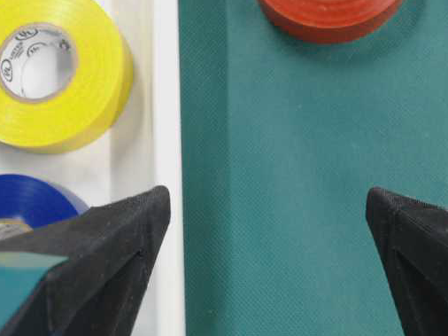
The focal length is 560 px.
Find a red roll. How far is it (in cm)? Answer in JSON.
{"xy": [331, 1], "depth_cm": 24.0}
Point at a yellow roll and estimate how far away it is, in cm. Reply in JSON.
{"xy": [47, 66], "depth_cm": 26.5}
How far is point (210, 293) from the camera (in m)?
0.24
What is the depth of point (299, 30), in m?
0.25
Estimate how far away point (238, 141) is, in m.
0.25
